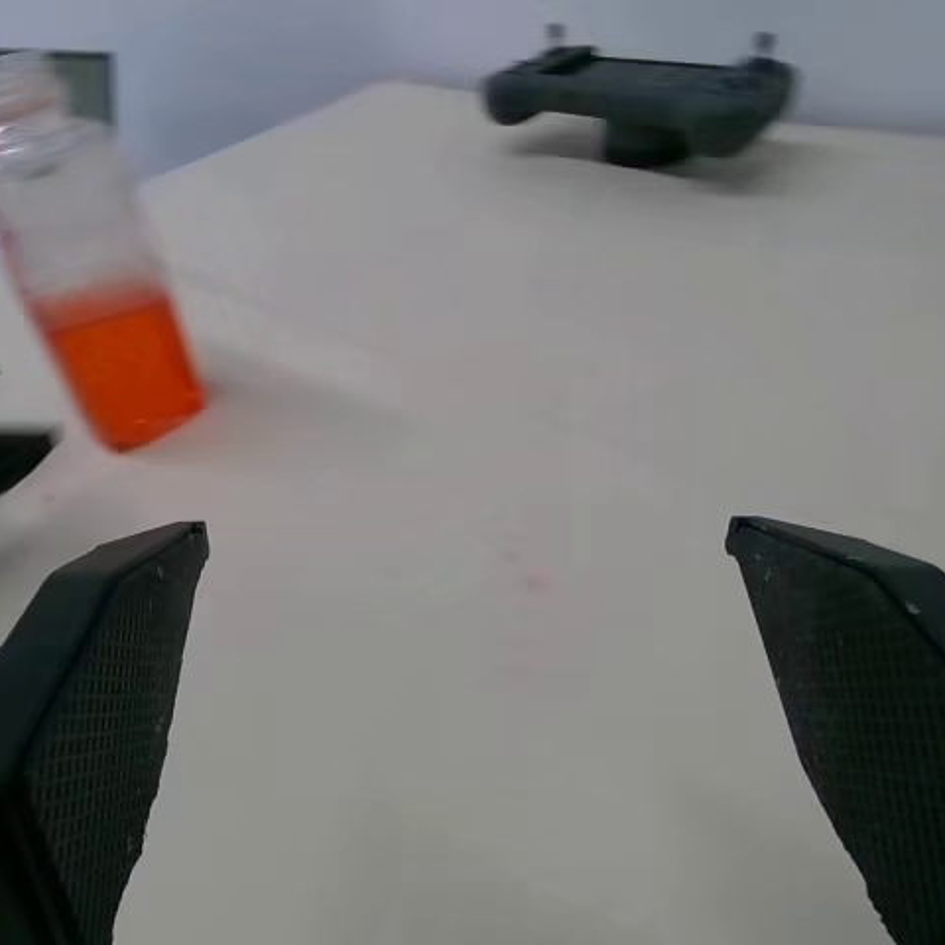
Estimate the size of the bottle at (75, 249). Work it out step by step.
Real span ≈ 16.2 cm
Edge pixels: (5, 57), (146, 442)
Span in the image = √((146 − 5)² + (442 − 57)²) = 410 px
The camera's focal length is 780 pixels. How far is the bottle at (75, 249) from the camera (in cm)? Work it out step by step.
Distance = focal length × real span ÷ span in the image = 780 × 16.2 ÷ 410 = 30.8 cm
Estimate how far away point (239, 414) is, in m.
0.36
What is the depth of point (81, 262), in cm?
31.6
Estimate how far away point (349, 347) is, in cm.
39.1
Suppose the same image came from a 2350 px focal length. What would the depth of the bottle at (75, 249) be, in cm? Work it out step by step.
Distance = focal length × real span ÷ span in the image = 2350 × 16.2 ÷ 410 = 92.9 cm
